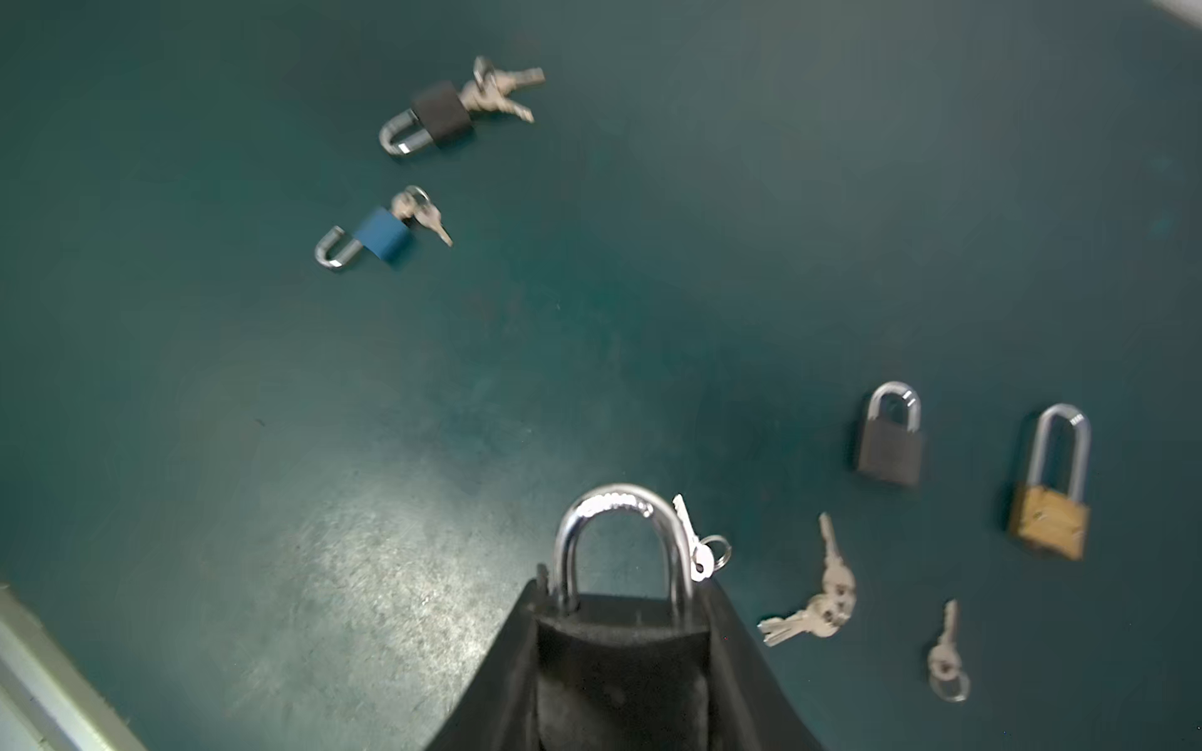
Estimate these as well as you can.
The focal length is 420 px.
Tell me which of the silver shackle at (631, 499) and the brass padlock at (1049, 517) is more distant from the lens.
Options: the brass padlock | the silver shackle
the brass padlock
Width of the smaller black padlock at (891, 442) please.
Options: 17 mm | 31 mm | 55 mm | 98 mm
31 mm
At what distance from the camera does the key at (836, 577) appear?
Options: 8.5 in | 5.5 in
8.5 in
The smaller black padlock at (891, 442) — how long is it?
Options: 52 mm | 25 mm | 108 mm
52 mm
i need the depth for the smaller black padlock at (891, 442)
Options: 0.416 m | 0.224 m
0.224 m
